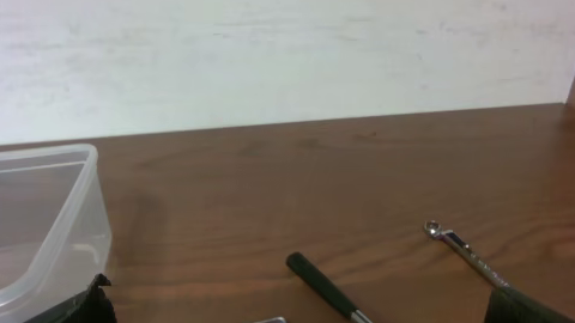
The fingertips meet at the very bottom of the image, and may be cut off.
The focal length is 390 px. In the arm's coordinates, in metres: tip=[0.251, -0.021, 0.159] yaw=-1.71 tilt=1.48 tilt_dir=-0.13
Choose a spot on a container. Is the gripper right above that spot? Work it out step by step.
Container: at (13, 229)
Going straight down, the gripper lands: below the image
Gap right in the image ≈ -0.271 m
Gap up in the image ≈ 0.220 m
Image right, in the arm's axes = (cos(yaw), sin(yaw)) = (cos(-1.71), sin(-1.71)) = (-0.139, -0.990)
Image up, in the arm's axes = (-sin(yaw), cos(yaw)) = (0.990, -0.139)
Move = gap right × image right + gap up × image up = -0.271 × (-0.139, -0.990) + 0.220 × (0.990, -0.139) = (0.255, 0.238) m
New position = tip + move = (0.251, -0.021) + (0.255, 0.238) = (0.506, 0.217) m
Length of the move = √(0.255² + 0.238²) = 0.349 m
Lined up (within 0.02 m)? 0.349 ≥ 0.02, so no
